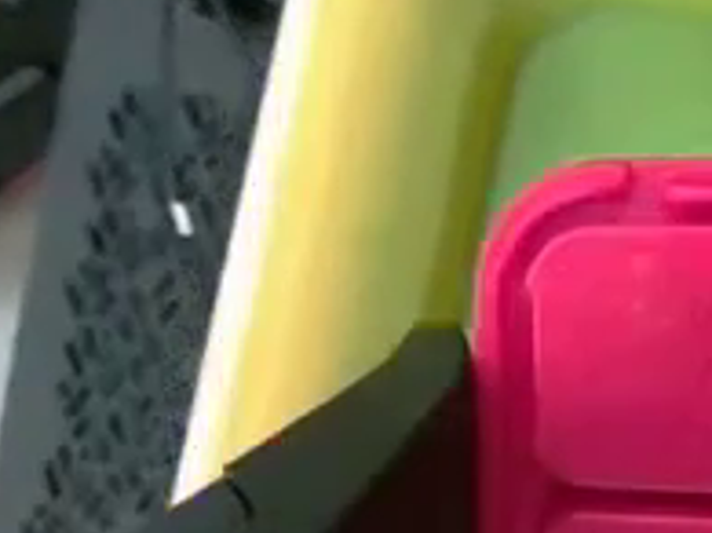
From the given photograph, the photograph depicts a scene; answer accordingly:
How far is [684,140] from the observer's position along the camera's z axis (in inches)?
8.06

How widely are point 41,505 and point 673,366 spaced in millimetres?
522

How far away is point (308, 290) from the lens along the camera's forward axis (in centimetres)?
16.7

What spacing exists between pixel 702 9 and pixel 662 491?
136 mm

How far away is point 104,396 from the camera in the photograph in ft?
1.874

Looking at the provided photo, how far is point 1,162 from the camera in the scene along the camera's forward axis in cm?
123.6

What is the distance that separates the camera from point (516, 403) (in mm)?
95

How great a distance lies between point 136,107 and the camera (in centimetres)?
57.8

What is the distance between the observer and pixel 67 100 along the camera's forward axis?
0.594 meters

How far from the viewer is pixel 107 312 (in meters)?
0.576

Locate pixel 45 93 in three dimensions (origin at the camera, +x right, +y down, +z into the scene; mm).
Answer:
(-269, -159, 1148)

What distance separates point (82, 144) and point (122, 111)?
0.083 ft

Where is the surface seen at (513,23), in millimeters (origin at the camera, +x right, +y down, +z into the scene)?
(28, -43, 208)

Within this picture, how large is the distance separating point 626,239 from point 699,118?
12.3cm

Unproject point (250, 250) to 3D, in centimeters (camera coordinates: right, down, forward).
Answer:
(-1.3, -0.2, 16.7)

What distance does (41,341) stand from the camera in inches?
23.20
